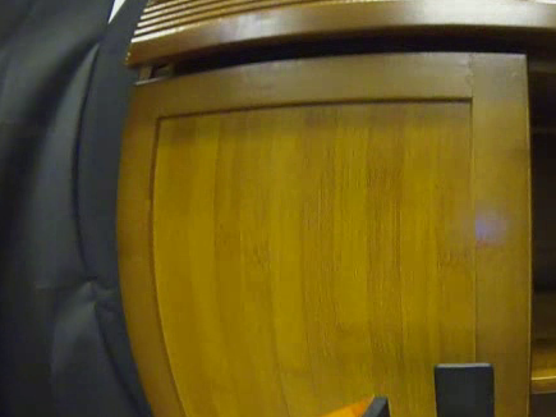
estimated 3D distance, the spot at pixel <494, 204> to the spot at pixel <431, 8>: 0.13 m
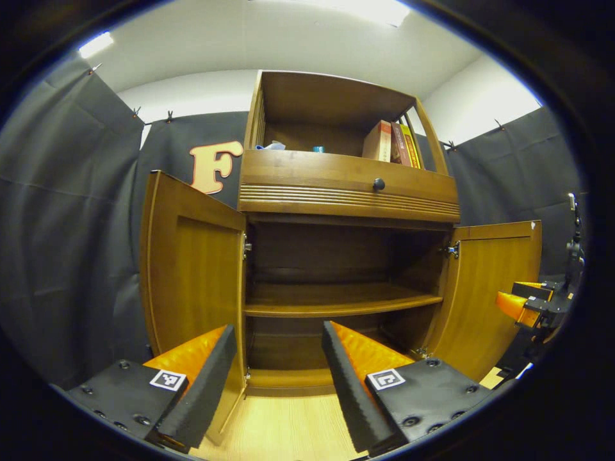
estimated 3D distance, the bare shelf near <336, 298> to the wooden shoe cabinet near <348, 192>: 0.32 m
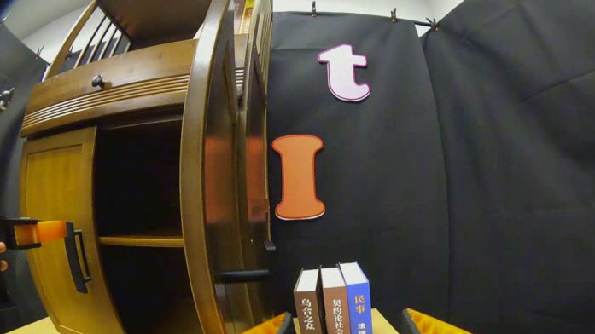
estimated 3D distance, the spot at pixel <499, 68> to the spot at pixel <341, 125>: 0.65 m
